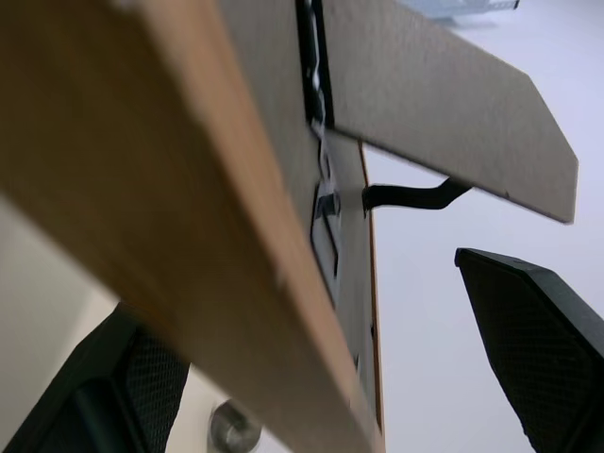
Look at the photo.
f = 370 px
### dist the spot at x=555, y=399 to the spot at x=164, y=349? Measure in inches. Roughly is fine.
3 in

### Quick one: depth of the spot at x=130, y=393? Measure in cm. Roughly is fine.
6 cm

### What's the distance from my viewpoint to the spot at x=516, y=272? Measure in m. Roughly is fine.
0.07 m

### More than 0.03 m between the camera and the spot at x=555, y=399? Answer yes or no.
yes

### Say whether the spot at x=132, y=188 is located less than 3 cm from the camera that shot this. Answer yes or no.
no

